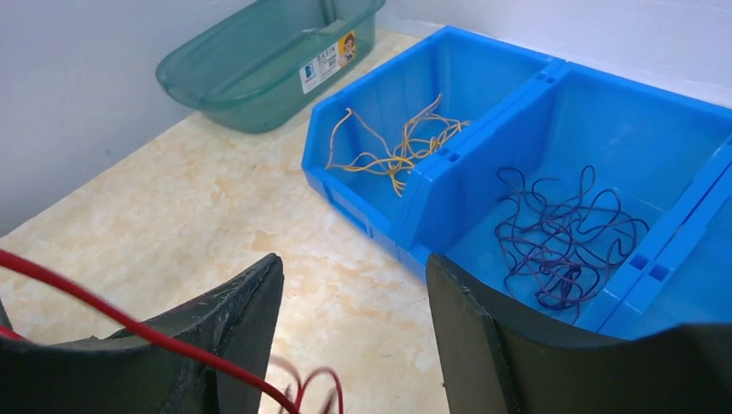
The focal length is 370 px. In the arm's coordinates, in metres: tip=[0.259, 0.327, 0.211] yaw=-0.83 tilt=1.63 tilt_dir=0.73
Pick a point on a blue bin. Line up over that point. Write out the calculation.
Blue bin: at (461, 65)
Where the gripper would land: (400, 407)
Gap right in the image ≈ 0.105 m
Gap up in the image ≈ 0.342 m
Image right, in the arm's axes = (cos(yaw), sin(yaw)) = (cos(-0.83), sin(-0.83)) = (0.675, -0.738)
Image up, in the arm's axes = (-sin(yaw), cos(yaw)) = (0.738, 0.675)
Move = gap right × image right + gap up × image up = 0.105 × (0.675, -0.738) + 0.342 × (0.738, 0.675) = (0.323, 0.153) m
Goal = tip + move = (0.259, 0.327) + (0.323, 0.153) = (0.582, 0.480) m
Length of the move = √(0.323² + 0.153²) = 0.357 m
Lined up to begin with (within 0.02 m)? 0.357 ≥ 0.02, so no
